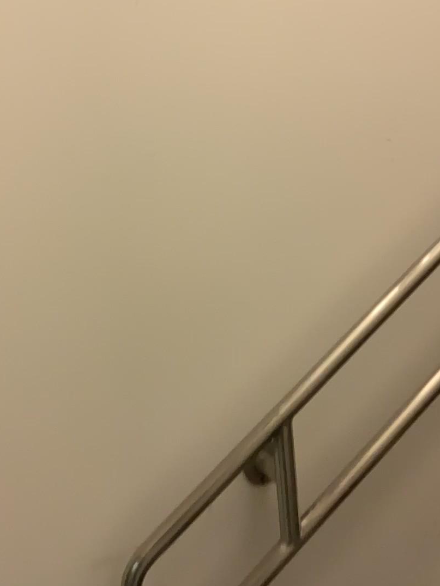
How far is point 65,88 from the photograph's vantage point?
4.23 feet

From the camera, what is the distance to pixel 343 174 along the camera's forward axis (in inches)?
59.9

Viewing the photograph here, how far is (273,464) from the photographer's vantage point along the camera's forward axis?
1458mm

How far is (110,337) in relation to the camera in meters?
1.37

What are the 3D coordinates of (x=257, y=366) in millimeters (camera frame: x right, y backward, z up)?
(63, -1489, -123)

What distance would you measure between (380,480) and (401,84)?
28.2 inches

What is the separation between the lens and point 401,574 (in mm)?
1676

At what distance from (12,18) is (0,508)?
0.73 meters

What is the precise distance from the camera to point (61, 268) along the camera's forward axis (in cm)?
132

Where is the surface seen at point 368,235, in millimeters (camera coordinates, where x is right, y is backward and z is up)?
(262, -1561, 102)

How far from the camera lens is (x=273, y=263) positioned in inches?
58.3

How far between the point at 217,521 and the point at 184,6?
2.78ft

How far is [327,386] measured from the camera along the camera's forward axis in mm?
1545

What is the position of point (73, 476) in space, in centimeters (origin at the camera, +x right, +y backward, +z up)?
(-23, -137, -28)

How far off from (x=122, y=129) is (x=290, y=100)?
0.99 feet

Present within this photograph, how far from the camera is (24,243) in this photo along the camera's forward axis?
4.23 ft
